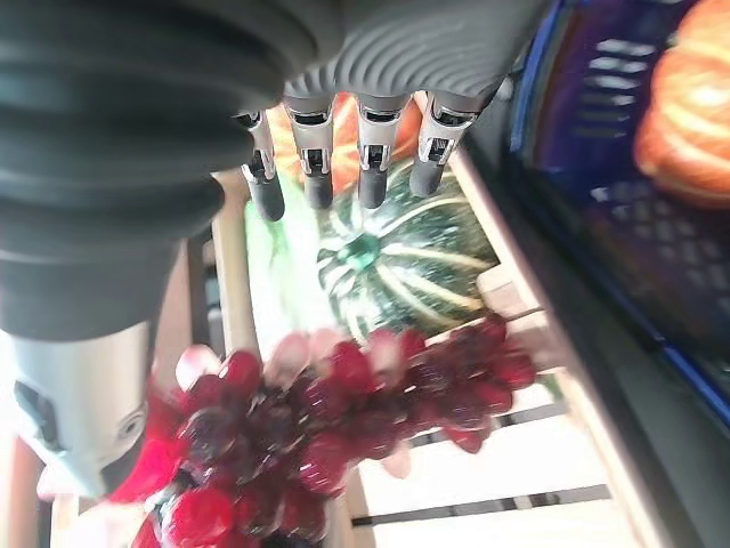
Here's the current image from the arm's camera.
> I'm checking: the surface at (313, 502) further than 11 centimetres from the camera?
Yes.
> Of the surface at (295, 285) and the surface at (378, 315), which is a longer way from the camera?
surface at (295, 285)
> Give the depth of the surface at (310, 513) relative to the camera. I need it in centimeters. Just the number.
15.9
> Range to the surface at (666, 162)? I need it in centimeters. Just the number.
27.6
